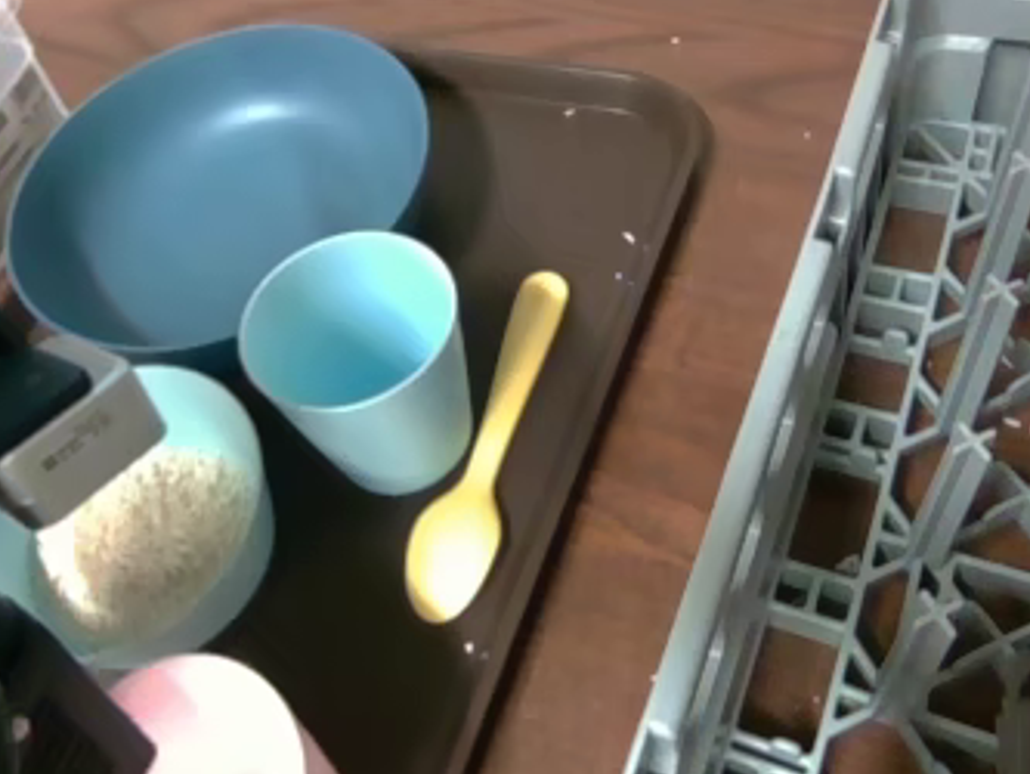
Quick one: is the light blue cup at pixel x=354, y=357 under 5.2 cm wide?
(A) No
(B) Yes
A
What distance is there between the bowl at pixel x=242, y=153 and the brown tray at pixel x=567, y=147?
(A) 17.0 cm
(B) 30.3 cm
A
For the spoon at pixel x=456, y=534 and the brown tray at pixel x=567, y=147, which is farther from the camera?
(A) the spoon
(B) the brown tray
B
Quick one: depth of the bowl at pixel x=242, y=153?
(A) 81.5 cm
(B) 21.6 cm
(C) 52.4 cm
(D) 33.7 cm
C
